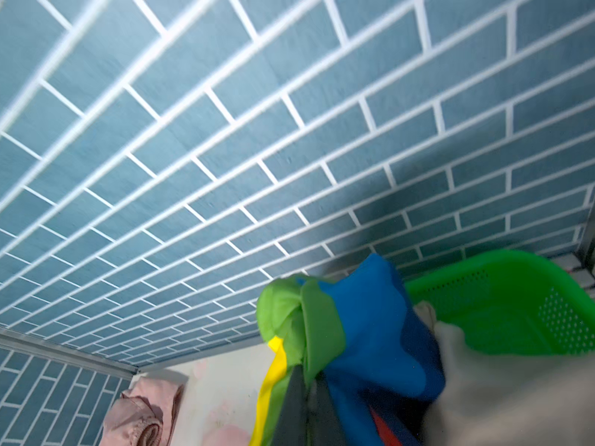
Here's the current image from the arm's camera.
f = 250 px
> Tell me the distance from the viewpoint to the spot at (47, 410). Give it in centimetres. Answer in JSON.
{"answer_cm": 66}
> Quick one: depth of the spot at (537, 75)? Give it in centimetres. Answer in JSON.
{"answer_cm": 23}
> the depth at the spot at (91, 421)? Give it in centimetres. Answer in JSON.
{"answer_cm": 72}
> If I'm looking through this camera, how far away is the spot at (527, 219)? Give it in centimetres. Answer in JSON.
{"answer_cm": 36}
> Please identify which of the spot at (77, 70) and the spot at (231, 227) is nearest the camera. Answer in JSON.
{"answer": "spot at (77, 70)"}
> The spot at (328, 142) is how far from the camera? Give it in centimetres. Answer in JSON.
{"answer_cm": 28}
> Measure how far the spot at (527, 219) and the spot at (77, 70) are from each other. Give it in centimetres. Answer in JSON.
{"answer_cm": 57}
